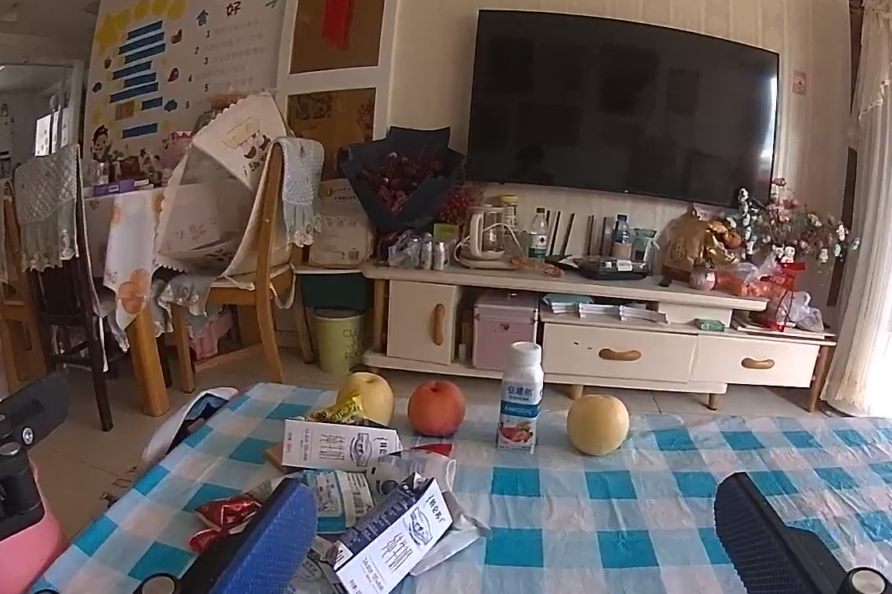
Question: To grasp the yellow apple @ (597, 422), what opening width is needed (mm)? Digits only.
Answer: 79

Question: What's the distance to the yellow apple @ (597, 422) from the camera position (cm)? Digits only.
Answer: 60.5

